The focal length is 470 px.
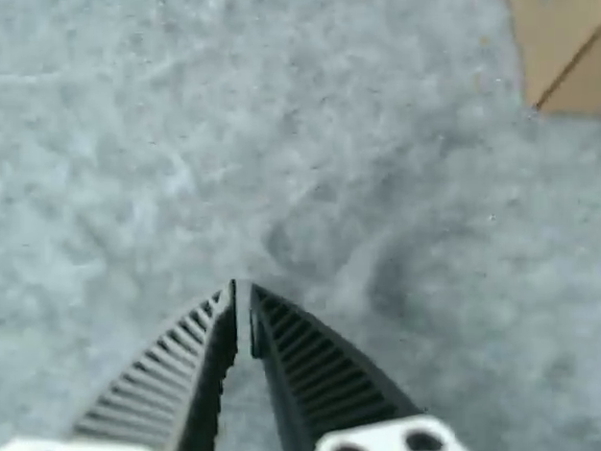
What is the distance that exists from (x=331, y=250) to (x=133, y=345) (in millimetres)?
71

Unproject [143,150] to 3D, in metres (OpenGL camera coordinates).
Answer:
(-0.058, 0.028, -0.173)

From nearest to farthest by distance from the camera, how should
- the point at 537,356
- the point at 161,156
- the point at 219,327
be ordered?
the point at 219,327 < the point at 537,356 < the point at 161,156

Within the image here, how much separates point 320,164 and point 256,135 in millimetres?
27

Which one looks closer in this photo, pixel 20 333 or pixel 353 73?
pixel 20 333

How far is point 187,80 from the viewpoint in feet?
0.603

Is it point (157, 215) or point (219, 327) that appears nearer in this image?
point (219, 327)

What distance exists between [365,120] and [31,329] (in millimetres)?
136

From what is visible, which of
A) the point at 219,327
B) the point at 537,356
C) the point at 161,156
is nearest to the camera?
the point at 219,327

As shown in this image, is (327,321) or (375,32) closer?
(327,321)

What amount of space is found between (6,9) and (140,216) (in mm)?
118

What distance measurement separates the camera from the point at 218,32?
192mm

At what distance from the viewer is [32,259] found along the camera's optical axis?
0.159m

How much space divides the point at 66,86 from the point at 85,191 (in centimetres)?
4.8

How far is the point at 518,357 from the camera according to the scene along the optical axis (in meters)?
0.145

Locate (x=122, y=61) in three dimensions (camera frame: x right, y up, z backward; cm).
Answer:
(-7.1, 6.6, -18.8)

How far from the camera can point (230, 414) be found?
0.141m

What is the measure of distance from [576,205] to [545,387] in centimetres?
6.3

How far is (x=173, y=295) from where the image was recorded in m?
0.153

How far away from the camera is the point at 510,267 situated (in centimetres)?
15.6

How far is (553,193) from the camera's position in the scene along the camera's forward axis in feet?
0.542

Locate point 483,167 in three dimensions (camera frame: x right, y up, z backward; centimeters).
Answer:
(6.5, 2.0, -16.9)

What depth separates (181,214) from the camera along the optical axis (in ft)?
0.537
